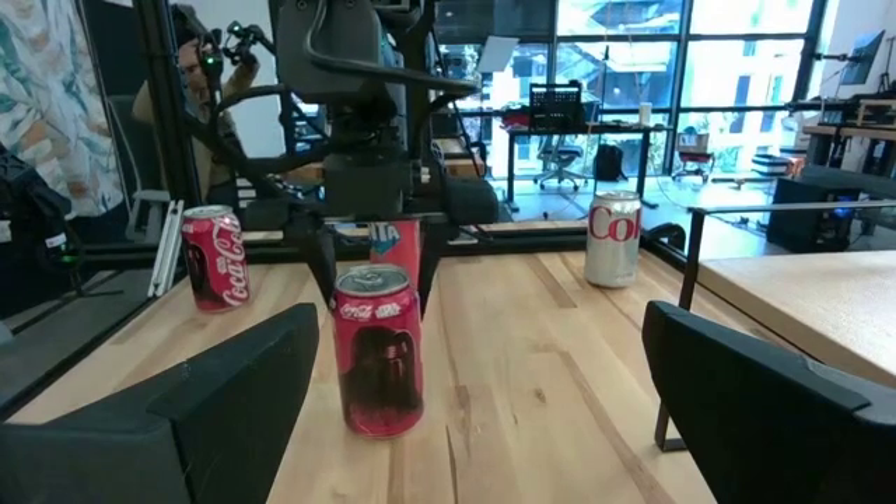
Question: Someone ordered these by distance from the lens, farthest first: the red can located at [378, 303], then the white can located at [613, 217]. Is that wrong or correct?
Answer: Wrong.

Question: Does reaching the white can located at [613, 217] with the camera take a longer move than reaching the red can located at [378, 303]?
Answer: Yes.

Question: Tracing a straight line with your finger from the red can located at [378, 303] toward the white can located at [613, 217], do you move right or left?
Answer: Right.

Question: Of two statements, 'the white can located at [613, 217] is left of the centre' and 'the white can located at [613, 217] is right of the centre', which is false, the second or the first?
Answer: The first.

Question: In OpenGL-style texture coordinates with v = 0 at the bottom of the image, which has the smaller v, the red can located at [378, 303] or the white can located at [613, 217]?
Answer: The red can.

